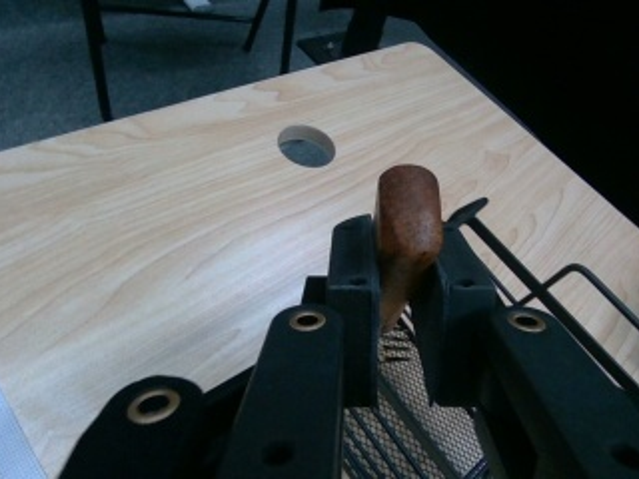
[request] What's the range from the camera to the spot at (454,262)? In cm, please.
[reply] 8.6 cm
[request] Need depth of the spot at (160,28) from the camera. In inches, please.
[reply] 53.5 in
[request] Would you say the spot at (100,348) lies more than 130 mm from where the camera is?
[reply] Yes
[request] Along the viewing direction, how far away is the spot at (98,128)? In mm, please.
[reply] 328 mm
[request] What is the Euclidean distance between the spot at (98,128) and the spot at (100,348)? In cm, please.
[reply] 16.9 cm
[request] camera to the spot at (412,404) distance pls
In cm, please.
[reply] 26.2 cm
